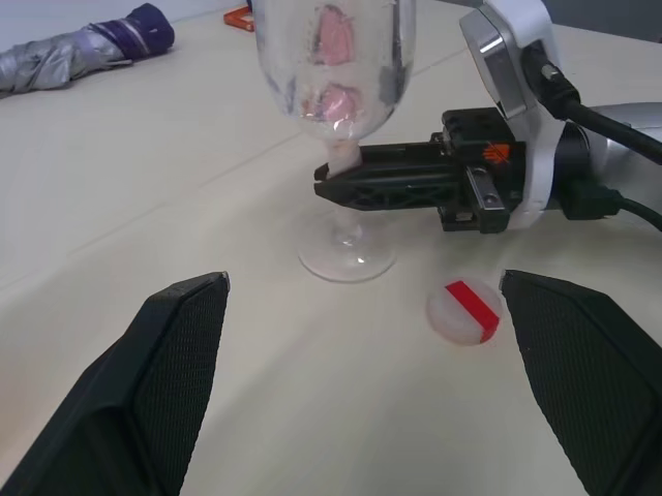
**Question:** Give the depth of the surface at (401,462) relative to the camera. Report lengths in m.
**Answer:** Around 0.18 m.

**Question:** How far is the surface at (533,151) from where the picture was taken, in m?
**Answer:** Approximately 0.19 m.

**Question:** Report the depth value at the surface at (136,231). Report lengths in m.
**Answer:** Approximately 0.29 m.

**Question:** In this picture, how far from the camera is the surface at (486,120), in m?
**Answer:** Around 0.21 m.

